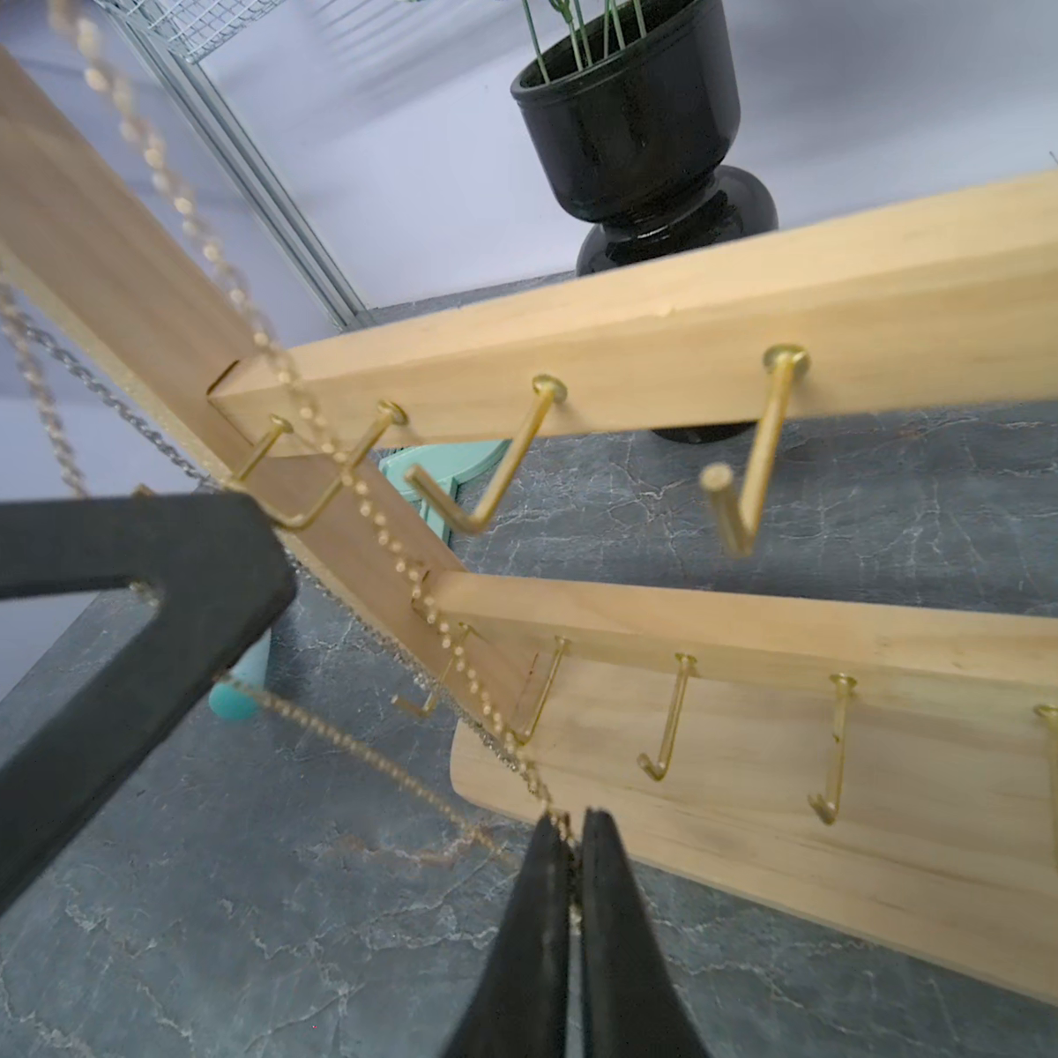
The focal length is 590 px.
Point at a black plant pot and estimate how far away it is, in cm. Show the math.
Position in the image: (637, 122)
Opposite edges: (539, 156), (739, 104)
Apparent size = sqrt((739 - 539)**2 + (156 - 104)**2) = 207 px
True size ~ 7.3 cm
Distance from the camera = focal length * true size / apparent size = 590 * 7.3 / 207 = 20.8 cm
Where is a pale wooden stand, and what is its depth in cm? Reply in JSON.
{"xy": [954, 299], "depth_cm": 6.9}
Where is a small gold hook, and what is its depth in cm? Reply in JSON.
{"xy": [842, 689], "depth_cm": 13.1}
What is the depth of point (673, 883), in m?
0.206
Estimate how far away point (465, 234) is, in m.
0.619
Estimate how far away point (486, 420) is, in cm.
11.5
